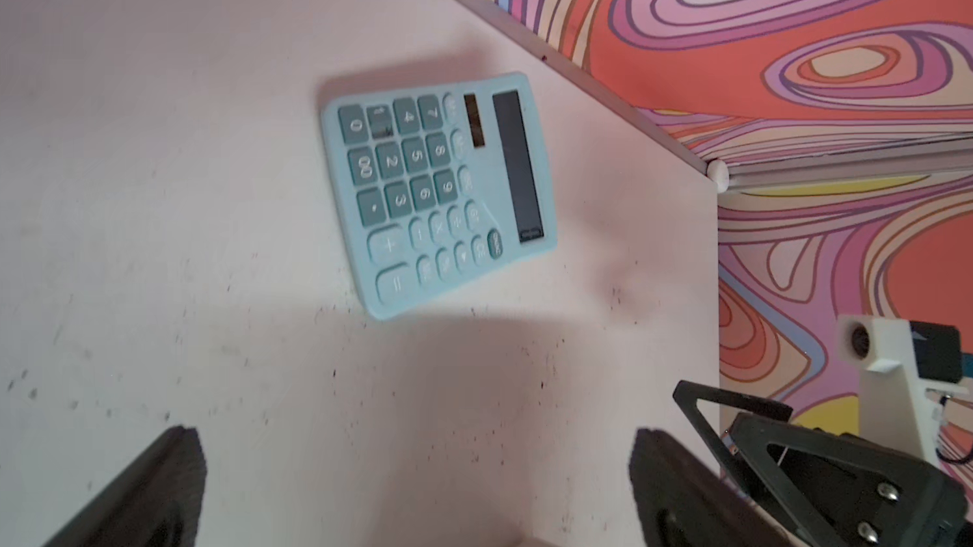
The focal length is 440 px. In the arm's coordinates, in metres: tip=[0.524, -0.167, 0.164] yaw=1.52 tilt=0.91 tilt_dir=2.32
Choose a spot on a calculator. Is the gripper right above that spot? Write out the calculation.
Calculator: pixel (439, 170)
Spot straight below the gripper: (230, 359)
Error right in the image: about 0.109 m
Error up in the image: about 0.096 m
Image right, in the arm's axes = (cos(yaw), sin(yaw)) = (cos(1.52), sin(1.52)) = (0.051, 0.999)
Image up, in the arm's axes = (-sin(yaw), cos(yaw)) = (-0.999, 0.051)
Move = error right * image right + error up * image up = 0.109 * (0.051, 0.999) + 0.096 * (-0.999, 0.051) = (-0.090, 0.114) m
New position = tip + move = (0.524, -0.167) + (-0.090, 0.114) = (0.434, -0.053) m
Length of the move = sqrt((-0.090)^2 + 0.114^2) = 0.145 m
Lined up (within 0.02 m)? 0.145 >= 0.02, so no
